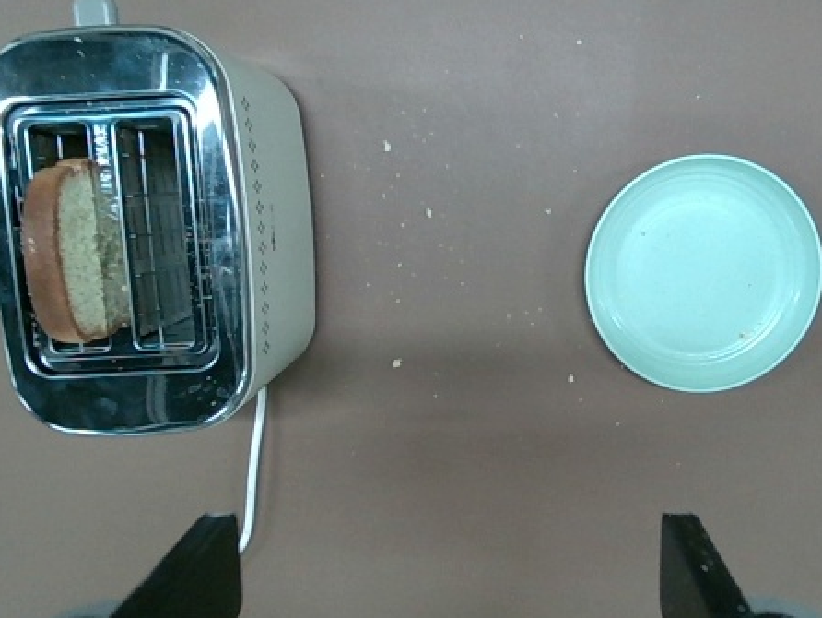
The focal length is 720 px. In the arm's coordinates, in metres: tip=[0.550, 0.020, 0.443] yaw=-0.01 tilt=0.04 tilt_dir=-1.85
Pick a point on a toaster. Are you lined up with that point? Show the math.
Toaster: pixel (190, 135)
Where the gripper would land: (492, 264)
Offset right in the picture ≈ -0.170 m
Offset up in the picture ≈ 0.104 m
Picture right, in the arm's axes = (cos(yaw), sin(yaw)) = (cos(-0.01), sin(-0.01)) = (1.000, -0.010)
Picture up, in the arm's axes = (-sin(yaw), cos(yaw)) = (0.010, 1.000)
Move = offset right × picture right + offset up × picture up = -0.170 × (1.000, -0.010) + 0.104 × (0.010, 1.000) = (-0.169, 0.106) m
Goal = tip + move = (0.550, 0.020) + (-0.169, 0.106) = (0.381, 0.126) m
Length of the move = √((-0.169)² + 0.106²) = 0.199 m
Lined up (within 0.02 m)? 0.199 ≥ 0.02, so no
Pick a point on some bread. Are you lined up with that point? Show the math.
Bread: pixel (72, 249)
Where the gripper would land: (492, 264)
Offset right in the picture ≈ -0.225 m
Offset up in the picture ≈ 0.042 m
Picture right, in the arm's axes = (cos(yaw), sin(yaw)) = (cos(-0.01), sin(-0.01)) = (1.000, -0.010)
Picture up, in the arm's axes = (-sin(yaw), cos(yaw)) = (0.010, 1.000)
Move = offset right × picture right + offset up × picture up = -0.225 × (1.000, -0.010) + 0.042 × (0.010, 1.000) = (-0.225, 0.044) m
Goal = tip + move = (0.550, 0.020) + (-0.225, 0.044) = (0.325, 0.064) m
Length of the move = √((-0.225)² + 0.044²) = 0.229 m
Lined up (within 0.02 m)? 0.229 ≥ 0.02, so no
